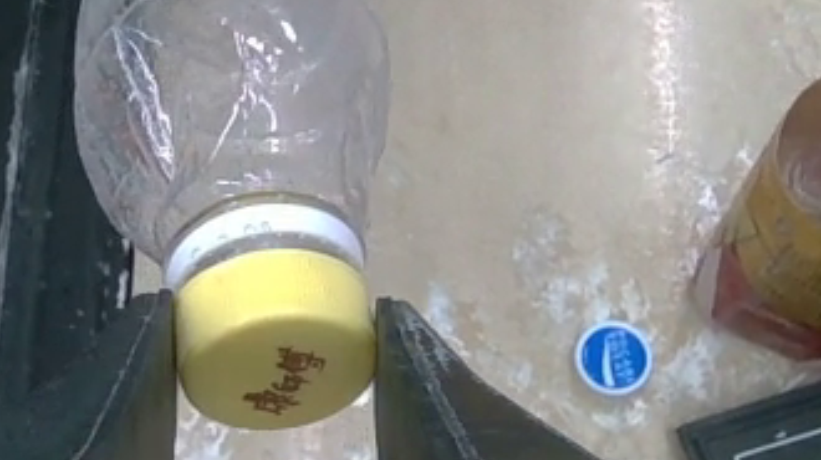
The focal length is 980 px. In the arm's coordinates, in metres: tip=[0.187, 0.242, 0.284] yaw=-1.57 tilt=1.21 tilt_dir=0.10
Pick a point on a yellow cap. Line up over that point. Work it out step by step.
Yellow cap: at (272, 324)
Where the gripper would land: (279, 321)
Offset right in the picture ≈ 0.004 m
Offset up in the picture ≈ -0.004 m
Picture right, in the arm's axes = (cos(yaw), sin(yaw)) = (cos(-1.57), sin(-1.57)) = (0.001, -1.000)
Picture up, in the arm's axes = (-sin(yaw), cos(yaw)) = (1.000, 0.001)
Move = offset right × picture right + offset up × picture up = 0.004 × (0.001, -1.000) + (-0.004) × (1.000, 0.001) = (-0.004, -0.004) m
Target = tip + move = (0.187, 0.242) + (-0.004, -0.004) = (0.183, 0.238) m
Length of the move = √((-0.004)² + (-0.004)²) = 0.006 m
Lined up before the move (within 0.02 m)? 0.006 < 0.02, so yes
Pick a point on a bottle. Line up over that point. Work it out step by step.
Bottle: at (232, 63)
Where the gripper would land: (279, 321)
Offset right in the picture ≈ -0.006 m
Offset up in the picture ≈ 0.040 m
Picture right, in the arm's axes = (cos(yaw), sin(yaw)) = (cos(-1.57), sin(-1.57)) = (0.001, -1.000)
Picture up, in the arm's axes = (-sin(yaw), cos(yaw)) = (1.000, 0.001)
Move = offset right × picture right + offset up × picture up = -0.006 × (0.001, -1.000) + 0.040 × (1.000, 0.001) = (0.040, 0.006) m
Target = tip + move = (0.187, 0.242) + (0.040, 0.006) = (0.227, 0.248) m
Length of the move = √(0.040² + 0.006²) = 0.040 m
Lined up before the move (within 0.02 m)? 0.040 ≥ 0.02, so no
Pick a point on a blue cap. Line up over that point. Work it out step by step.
Blue cap: at (613, 361)
Where the gripper would land: (279, 321)
Offset right in the picture ≈ 0.066 m
Offset up in the picture ≈ 0.031 m, after correcting for the viewing angle (in raw pixels, the point is below the landing spot)
Picture right, in the arm's axes = (cos(yaw), sin(yaw)) = (cos(-1.57), sin(-1.57)) = (0.001, -1.000)
Picture up, in the arm's axes = (-sin(yaw), cos(yaw)) = (1.000, 0.001)
Move = offset right × picture right + offset up × picture up = 0.066 × (0.001, -1.000) + 0.031 × (1.000, 0.001) = (0.031, -0.066) m
Target = tip + move = (0.187, 0.242) + (0.031, -0.066) = (0.218, 0.176) m
Length of the move = √(0.031² + (-0.066)²) = 0.073 m
Lined up before the move (within 0.02 m)? 0.073 ≥ 0.02, so no
